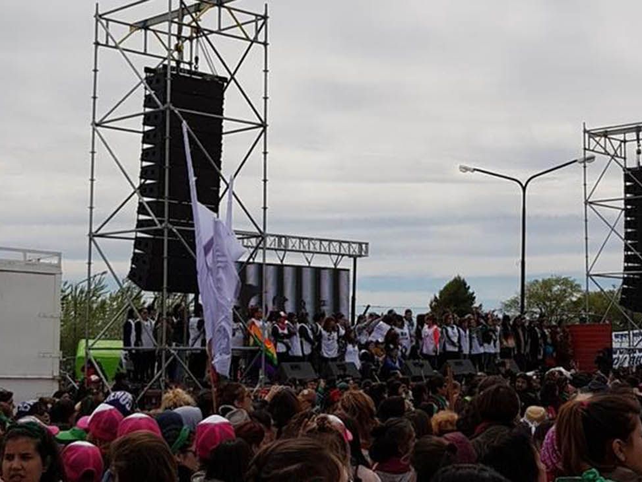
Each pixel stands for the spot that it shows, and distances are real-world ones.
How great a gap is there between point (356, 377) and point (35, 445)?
1708 centimetres

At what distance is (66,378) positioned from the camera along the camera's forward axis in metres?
24.2

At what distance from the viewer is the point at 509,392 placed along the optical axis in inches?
285

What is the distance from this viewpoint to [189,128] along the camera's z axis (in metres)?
18.9

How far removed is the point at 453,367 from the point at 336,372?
3.63 meters

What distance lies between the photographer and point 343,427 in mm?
6768

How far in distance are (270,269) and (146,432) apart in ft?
126

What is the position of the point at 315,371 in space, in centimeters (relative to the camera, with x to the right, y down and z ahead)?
(-10, 257, 2293)

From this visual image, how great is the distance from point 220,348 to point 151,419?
6.90m

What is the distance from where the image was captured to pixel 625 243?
105ft

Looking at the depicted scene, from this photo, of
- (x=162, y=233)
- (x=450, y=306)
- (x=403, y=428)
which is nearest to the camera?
(x=403, y=428)

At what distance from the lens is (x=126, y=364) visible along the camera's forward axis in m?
22.7

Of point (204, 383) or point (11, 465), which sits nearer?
point (11, 465)

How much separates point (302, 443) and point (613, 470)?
79.9 inches

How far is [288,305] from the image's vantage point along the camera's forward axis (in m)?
43.4

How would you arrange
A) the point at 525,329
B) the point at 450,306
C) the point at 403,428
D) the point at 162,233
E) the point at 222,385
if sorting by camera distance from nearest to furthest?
the point at 403,428 < the point at 222,385 < the point at 162,233 < the point at 525,329 < the point at 450,306

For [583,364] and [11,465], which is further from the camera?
[583,364]

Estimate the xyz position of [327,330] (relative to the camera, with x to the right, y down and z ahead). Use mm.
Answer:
(133, 1795, 23346)

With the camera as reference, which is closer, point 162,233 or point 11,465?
point 11,465

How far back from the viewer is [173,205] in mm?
18753

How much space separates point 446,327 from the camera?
26153 mm

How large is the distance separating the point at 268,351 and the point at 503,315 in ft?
31.9

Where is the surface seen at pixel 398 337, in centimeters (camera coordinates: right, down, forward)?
(166, 204, 2472)
